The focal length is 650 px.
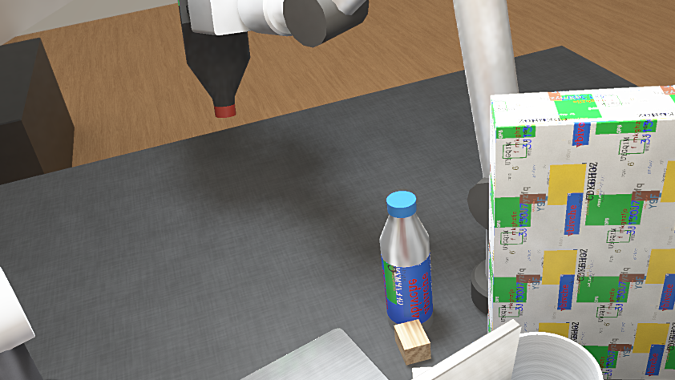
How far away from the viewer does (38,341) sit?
799 millimetres

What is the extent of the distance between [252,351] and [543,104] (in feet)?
1.391

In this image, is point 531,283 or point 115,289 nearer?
point 531,283

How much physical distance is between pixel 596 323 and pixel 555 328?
0.124 ft

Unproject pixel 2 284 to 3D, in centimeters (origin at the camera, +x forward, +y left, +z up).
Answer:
(57.5, 29.7, -8.3)

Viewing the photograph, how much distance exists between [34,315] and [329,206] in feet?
1.392

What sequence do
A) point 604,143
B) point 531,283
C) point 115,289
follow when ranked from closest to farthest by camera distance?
point 604,143
point 531,283
point 115,289

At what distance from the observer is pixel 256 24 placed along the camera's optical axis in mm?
740

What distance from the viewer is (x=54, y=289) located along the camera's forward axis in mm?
880

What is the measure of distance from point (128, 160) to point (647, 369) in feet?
2.904

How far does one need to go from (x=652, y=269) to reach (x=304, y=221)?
49.4cm

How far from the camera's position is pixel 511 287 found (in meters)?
0.604

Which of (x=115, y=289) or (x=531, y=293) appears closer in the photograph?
(x=531, y=293)

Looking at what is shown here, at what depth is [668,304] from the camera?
23.35 inches

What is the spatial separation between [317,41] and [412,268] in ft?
0.832

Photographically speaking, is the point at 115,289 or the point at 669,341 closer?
the point at 669,341

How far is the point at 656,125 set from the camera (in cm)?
49.7

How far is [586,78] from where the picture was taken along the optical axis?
121.8cm

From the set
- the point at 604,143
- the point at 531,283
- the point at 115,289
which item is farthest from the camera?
the point at 115,289

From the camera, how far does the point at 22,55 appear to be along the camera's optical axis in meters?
2.531

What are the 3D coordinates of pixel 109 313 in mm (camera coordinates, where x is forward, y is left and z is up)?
(827, 290, -157)

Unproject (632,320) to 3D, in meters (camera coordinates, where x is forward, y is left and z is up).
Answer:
(0.609, -0.275, -0.121)

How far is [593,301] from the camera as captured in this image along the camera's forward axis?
0.602 meters
